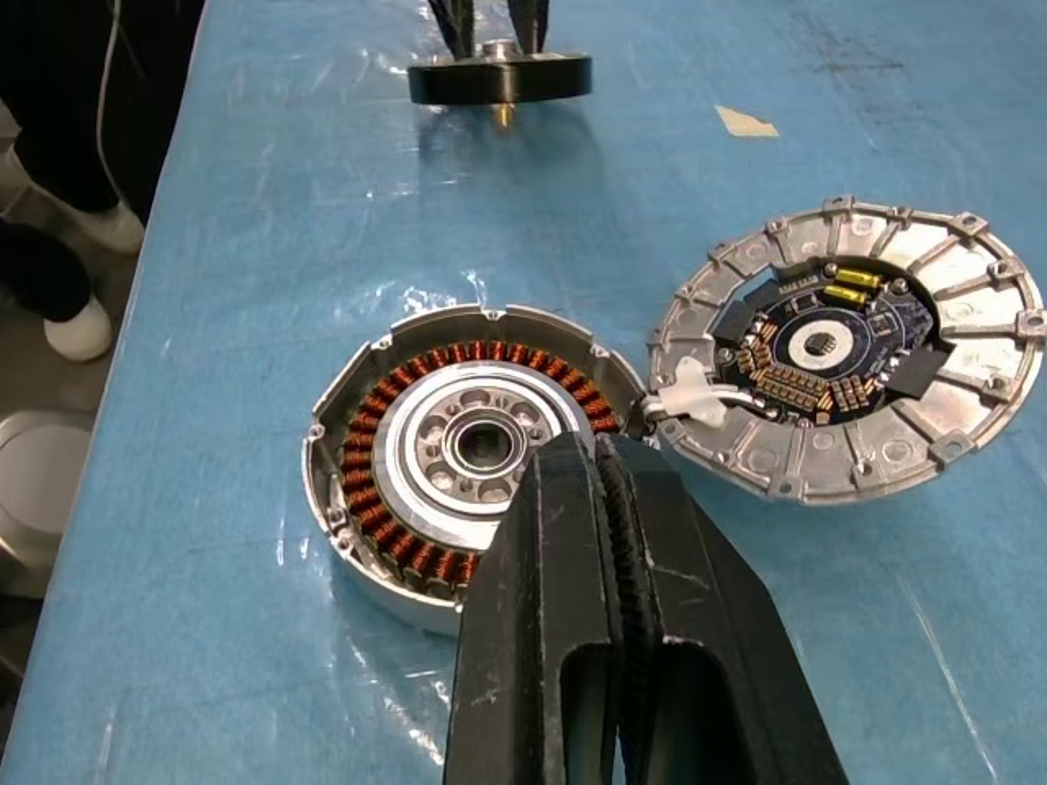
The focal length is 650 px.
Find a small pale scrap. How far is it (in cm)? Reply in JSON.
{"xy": [740, 123], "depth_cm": 34.1}
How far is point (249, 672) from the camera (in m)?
0.18
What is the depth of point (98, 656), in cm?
18.0
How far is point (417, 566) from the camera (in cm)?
16.3
